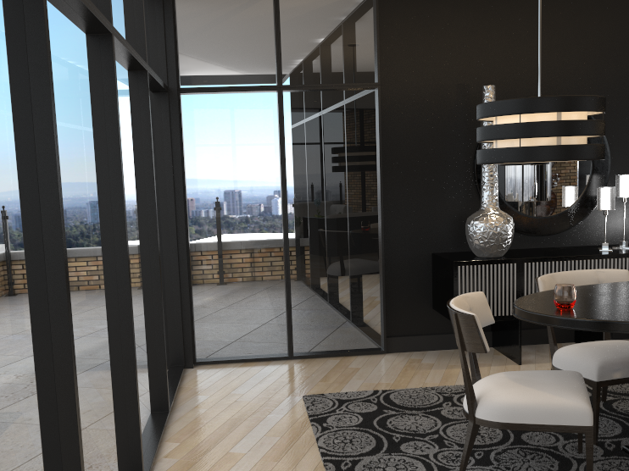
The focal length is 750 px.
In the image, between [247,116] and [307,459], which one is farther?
[247,116]

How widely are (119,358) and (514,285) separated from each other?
3044 mm

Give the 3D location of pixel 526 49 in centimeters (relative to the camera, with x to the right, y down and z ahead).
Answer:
(160, -140, 574)

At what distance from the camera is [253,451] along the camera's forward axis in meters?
3.78

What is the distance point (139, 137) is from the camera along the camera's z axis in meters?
4.17

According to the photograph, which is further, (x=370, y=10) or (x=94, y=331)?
(x=370, y=10)

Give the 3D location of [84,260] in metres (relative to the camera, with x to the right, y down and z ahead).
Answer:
(-0.81, 0.09, 2.63)

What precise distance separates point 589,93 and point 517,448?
323 cm

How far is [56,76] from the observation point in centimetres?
239

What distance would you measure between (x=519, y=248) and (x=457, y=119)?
112cm

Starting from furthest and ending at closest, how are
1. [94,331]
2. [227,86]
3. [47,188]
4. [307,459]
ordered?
[227,86] → [307,459] → [94,331] → [47,188]

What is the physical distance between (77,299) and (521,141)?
190 centimetres

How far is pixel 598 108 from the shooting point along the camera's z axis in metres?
3.12

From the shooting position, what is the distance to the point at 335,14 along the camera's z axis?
18.3 ft

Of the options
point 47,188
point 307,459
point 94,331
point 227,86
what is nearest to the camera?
point 47,188

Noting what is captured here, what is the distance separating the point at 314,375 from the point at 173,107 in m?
2.15

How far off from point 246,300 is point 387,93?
1.88 m

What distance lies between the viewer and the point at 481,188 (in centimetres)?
542

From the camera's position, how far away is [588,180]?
585 centimetres

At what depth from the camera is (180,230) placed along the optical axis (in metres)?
5.44

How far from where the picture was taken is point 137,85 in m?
4.22

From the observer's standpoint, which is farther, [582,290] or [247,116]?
[247,116]

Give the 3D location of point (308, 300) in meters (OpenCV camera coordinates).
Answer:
(-0.04, 0.50, 5.71)
